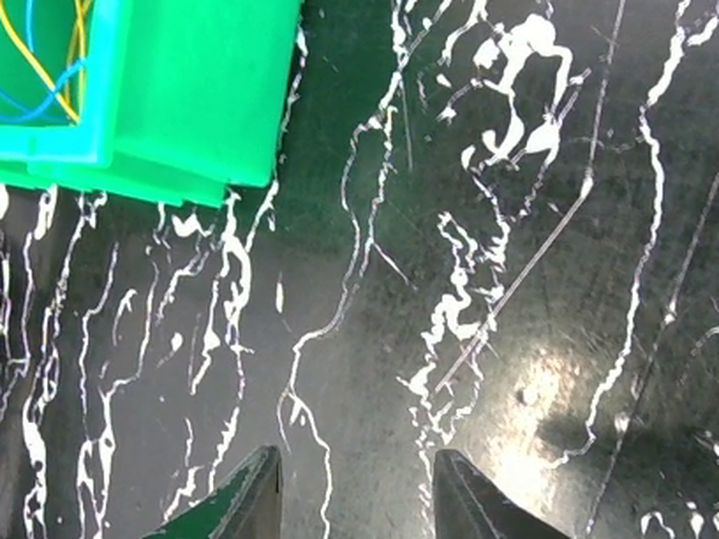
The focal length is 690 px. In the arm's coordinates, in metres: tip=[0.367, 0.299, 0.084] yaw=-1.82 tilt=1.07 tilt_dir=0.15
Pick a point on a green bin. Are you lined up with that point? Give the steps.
Green bin: pixel (182, 67)
Spot straight below the gripper: (496, 451)
Error right in the image ≈ -0.072 m
Error up in the image ≈ 0.117 m
Image right, in the arm's axes = (cos(yaw), sin(yaw)) = (cos(-1.82), sin(-1.82)) = (-0.247, -0.969)
Image up, in the arm's axes = (-sin(yaw), cos(yaw)) = (0.969, -0.247)
Move = error right × image right + error up × image up = -0.072 × (-0.247, -0.969) + 0.117 × (0.969, -0.247) = (0.131, 0.041) m
New position = tip + move = (0.367, 0.299) + (0.131, 0.041) = (0.498, 0.340) m
Distance to move = √(0.131² + 0.041²) = 0.137 m
Lined up (within 0.02 m)? 0.137 ≥ 0.02, so no
